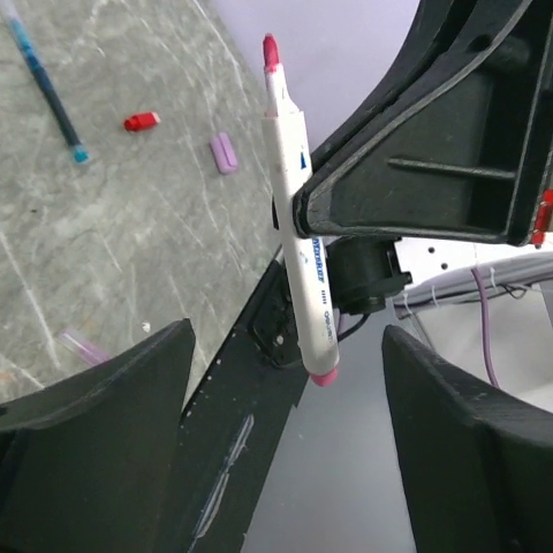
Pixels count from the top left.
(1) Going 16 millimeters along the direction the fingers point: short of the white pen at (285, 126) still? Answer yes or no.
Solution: Yes
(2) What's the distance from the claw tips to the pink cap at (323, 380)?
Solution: Distance is 0.024 meters.
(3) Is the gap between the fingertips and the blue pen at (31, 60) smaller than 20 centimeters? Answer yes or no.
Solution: No
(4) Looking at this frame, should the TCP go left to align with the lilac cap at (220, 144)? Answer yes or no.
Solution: Yes
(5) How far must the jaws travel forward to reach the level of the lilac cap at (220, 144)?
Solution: I'd say 0.365 meters.
